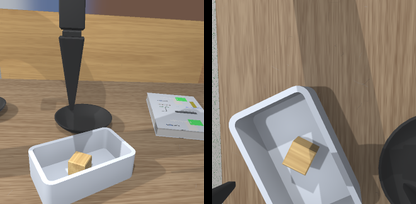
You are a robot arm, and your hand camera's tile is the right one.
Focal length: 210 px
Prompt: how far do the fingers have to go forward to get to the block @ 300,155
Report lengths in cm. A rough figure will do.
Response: The remaining forward travel before the fingers are even with the block @ 300,155 is 9 cm.

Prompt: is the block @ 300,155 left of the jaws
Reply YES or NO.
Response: YES

